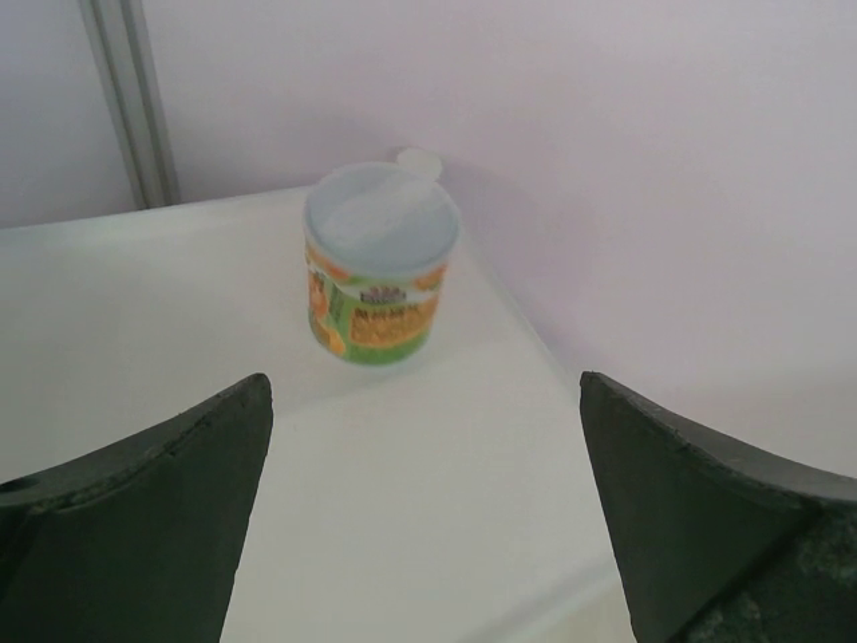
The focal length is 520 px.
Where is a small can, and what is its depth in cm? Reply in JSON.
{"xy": [382, 224], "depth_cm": 24.5}
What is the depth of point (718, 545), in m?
0.078
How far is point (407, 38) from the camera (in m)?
0.354
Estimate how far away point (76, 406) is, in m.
0.251
